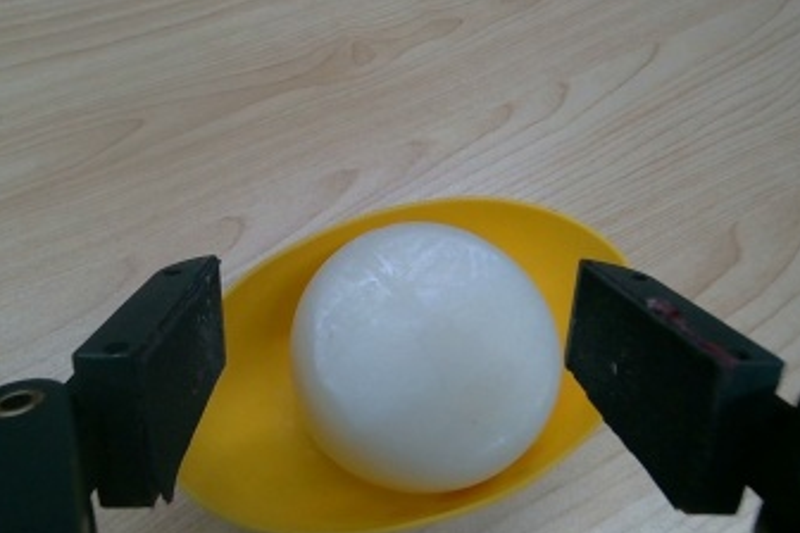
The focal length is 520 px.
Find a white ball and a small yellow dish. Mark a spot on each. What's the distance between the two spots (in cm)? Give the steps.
White ball: at (427, 362), depth ≈ 11.4 cm
Small yellow dish: at (258, 474), depth ≈ 12.4 cm
Gap in the image plane ≈ 4.9 cm
Depth gap = 12.4 − 11.4 = 1.0 cm
Distance = √(gap in the image plane² + depth gap²) = √(4.9² + 1.0²) = 5.0 cm
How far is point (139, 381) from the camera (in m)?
0.066
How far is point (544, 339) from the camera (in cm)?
12.0
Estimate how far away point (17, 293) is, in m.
0.180
